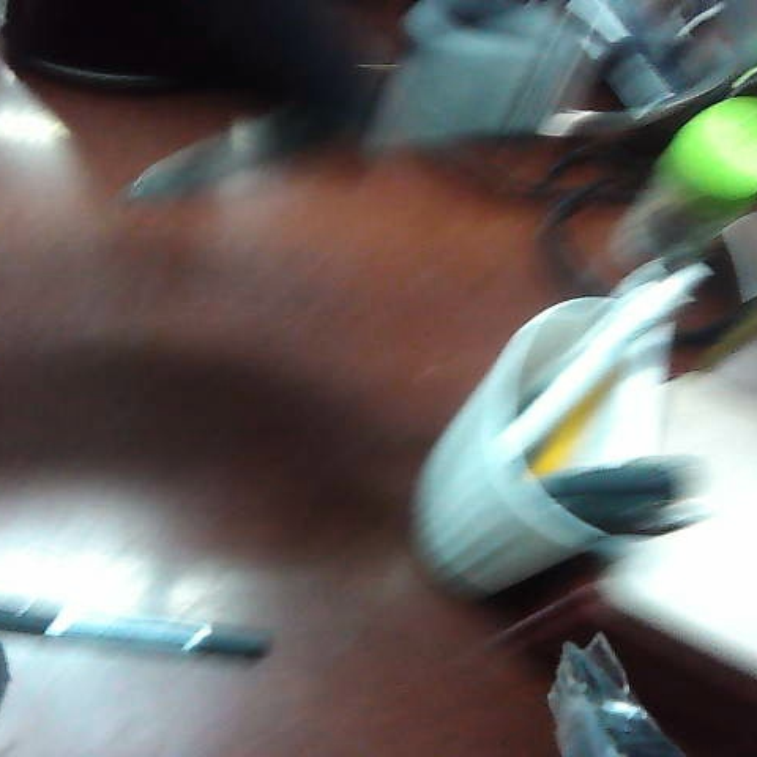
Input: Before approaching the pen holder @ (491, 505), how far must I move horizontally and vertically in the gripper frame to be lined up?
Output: 2.3 inches to the right, 3.5 inches down.
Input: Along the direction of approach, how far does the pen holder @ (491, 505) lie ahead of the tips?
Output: Approximately 5.1 inches.
